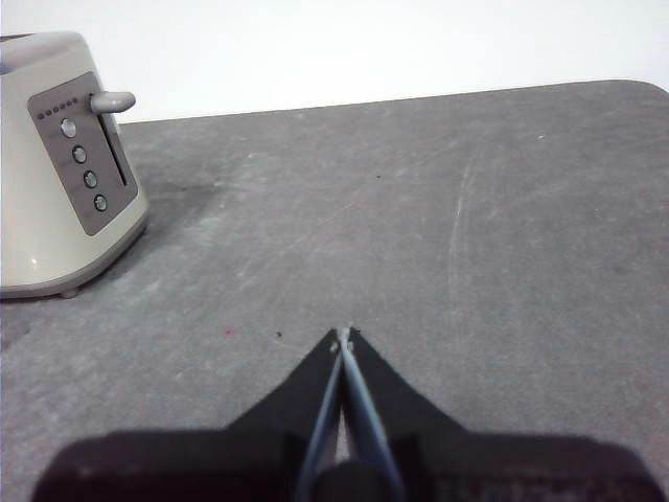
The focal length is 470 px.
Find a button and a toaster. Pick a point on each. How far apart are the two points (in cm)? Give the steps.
Button: pixel (68, 128), depth ≈ 34.9 cm
Toaster: pixel (75, 206), depth ≈ 35.8 cm
Offset in the image plane ≈ 5.7 cm
Depth offset = 35.8 - 34.9 = 0.9 cm
Total distance = √(offset in the image plane² + depth offset²) = √(5.7² + 0.9²) = 5.8 cm
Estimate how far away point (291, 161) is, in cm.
57.8
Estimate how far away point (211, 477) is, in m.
0.053
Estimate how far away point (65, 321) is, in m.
0.357
